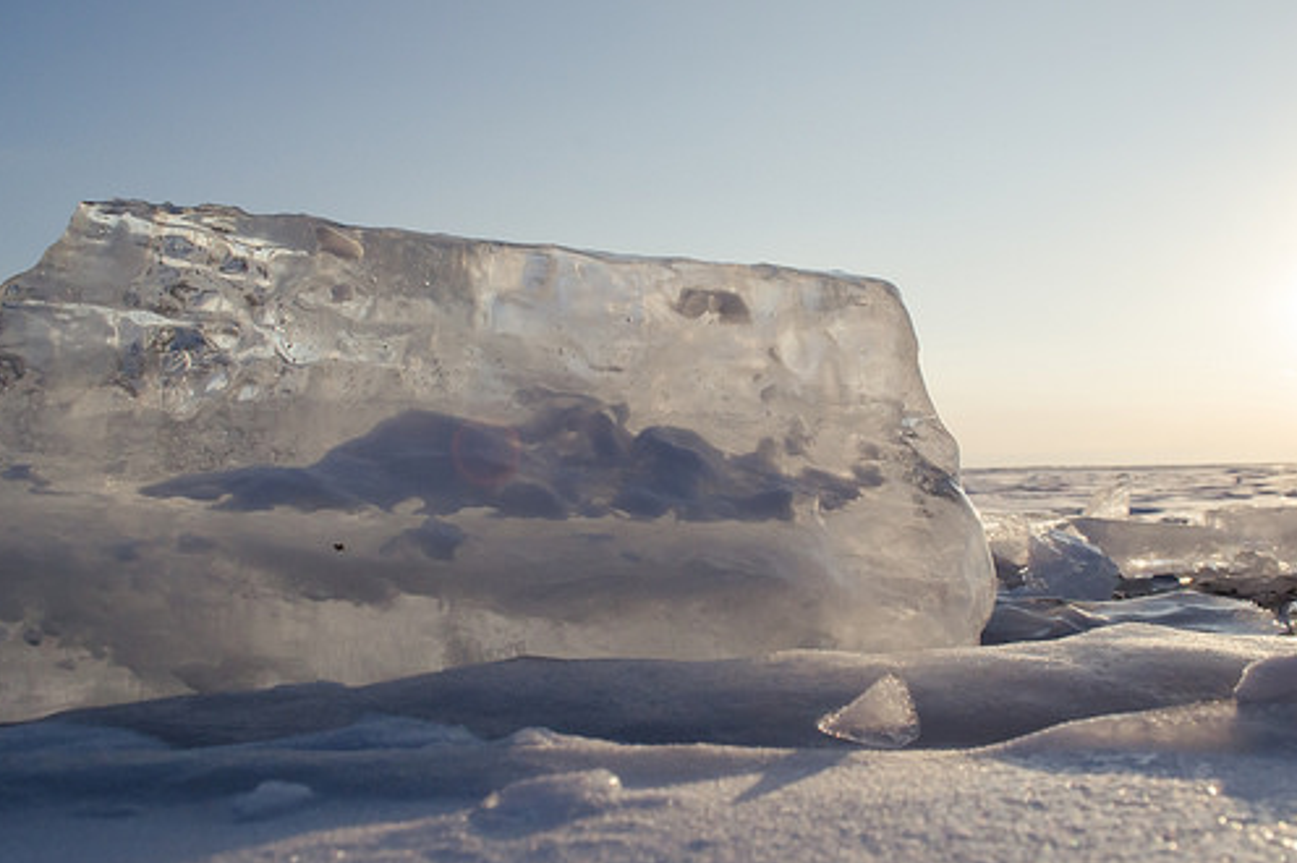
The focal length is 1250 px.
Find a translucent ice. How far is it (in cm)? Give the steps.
Pixel: (877, 717)
Endpoints: (819, 728), (916, 707)
Span in pixels = √((916 - 819)² + (728 - 707)²) = 99 px
Actual span ≈ 4.4 cm
Depth = focal length · actual span / span in pixels = 1250 · 4.4 / 99 = 55.6 cm
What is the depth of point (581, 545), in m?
0.763
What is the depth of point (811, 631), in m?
0.784
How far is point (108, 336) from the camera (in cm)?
78.2
